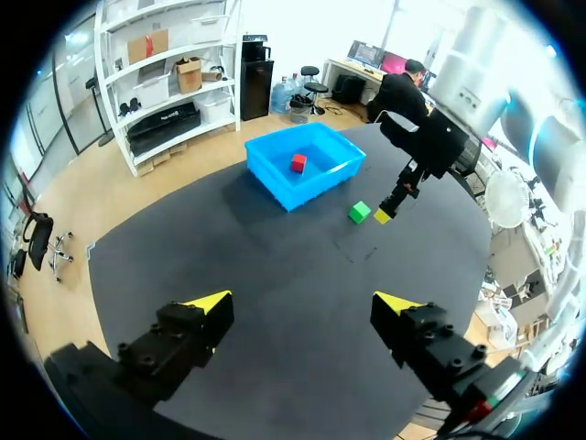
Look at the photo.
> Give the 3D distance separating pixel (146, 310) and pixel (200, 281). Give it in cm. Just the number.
11.9
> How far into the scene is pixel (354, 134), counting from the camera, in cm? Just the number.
60.5
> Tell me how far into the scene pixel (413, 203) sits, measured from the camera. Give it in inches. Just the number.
18.2
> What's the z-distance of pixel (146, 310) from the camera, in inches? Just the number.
8.5
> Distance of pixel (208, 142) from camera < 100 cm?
no
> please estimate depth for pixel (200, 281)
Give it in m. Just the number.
0.271
